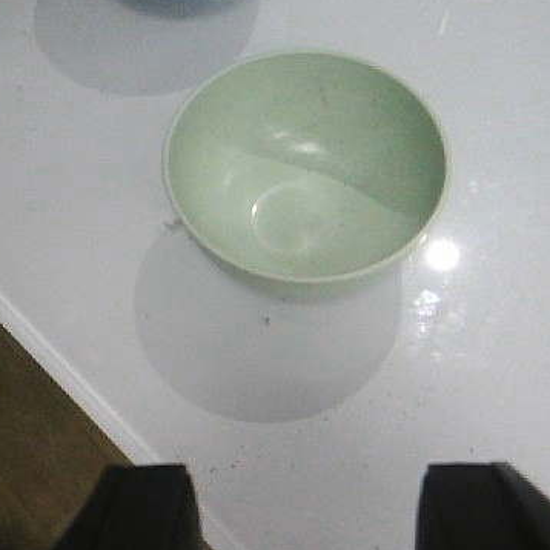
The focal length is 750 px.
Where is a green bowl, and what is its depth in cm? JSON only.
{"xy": [306, 157], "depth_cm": 42.2}
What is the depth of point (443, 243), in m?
0.406
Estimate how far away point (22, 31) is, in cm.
46.5
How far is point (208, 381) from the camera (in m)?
0.371
